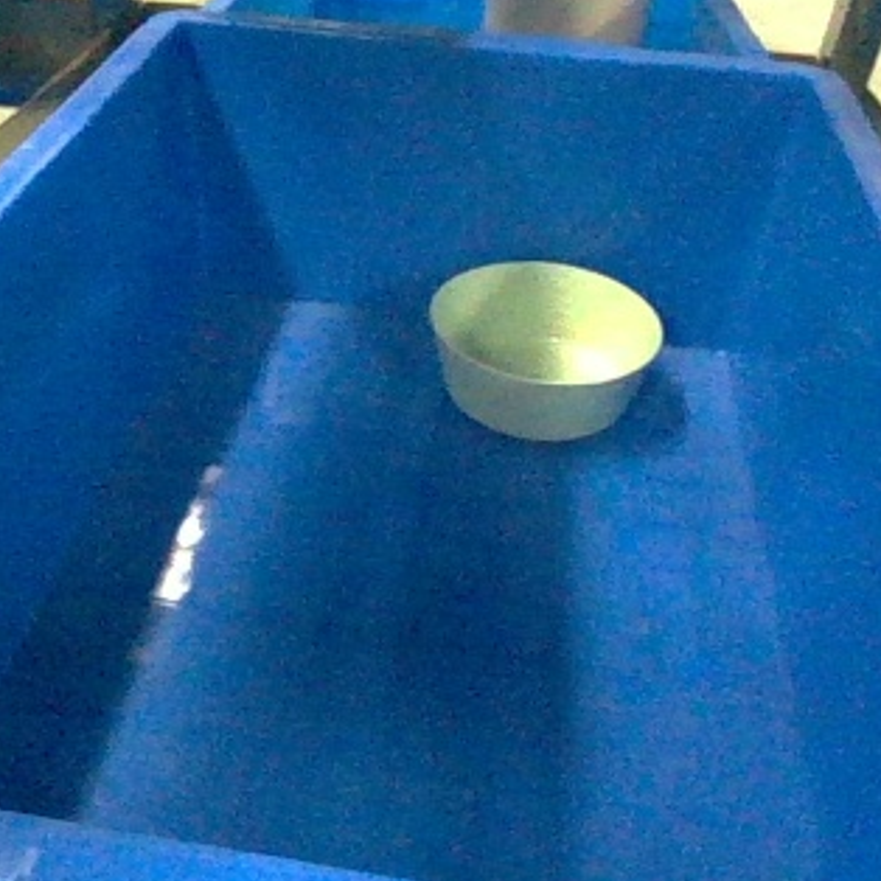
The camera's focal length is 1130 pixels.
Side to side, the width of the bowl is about 0.115 meters.
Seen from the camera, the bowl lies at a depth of 0.640 meters.
